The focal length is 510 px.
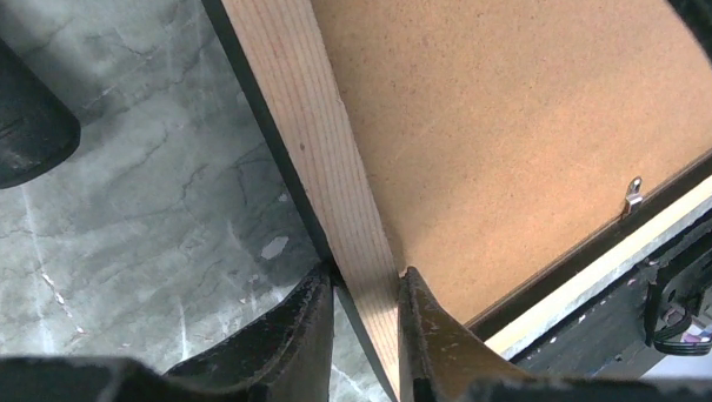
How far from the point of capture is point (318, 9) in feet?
0.351

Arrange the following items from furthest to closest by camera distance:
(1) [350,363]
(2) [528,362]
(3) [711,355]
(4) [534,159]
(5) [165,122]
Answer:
(3) [711,355] > (2) [528,362] > (1) [350,363] > (4) [534,159] > (5) [165,122]

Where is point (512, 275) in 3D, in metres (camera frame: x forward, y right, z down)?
(0.189, 0.060, 0.028)

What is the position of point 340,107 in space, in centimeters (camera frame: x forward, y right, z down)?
(10.9, -0.3, -2.0)

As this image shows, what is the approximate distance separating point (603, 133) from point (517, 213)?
4.2 centimetres

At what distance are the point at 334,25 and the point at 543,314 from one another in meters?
0.142

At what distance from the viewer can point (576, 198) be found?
0.607 ft

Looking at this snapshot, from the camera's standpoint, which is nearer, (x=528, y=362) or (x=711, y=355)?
(x=528, y=362)

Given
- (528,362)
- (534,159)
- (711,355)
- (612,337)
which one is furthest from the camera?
(711,355)

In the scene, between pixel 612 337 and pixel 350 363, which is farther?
pixel 612 337

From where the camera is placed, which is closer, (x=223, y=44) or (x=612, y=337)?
(x=223, y=44)

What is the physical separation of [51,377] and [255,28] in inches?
2.90

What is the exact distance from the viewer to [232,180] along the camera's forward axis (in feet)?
0.416

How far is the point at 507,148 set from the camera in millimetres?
153

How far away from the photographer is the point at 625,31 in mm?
154

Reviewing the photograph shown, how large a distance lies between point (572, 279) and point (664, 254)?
0.399 ft

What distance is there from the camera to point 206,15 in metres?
0.107

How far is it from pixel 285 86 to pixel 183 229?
48 millimetres

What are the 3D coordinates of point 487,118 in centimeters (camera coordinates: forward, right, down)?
(14.3, 3.8, -2.4)

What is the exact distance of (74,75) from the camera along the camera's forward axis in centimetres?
10.1

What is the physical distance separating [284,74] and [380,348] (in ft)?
0.303

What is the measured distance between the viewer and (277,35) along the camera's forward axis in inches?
3.79

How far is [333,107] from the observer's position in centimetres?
10.8
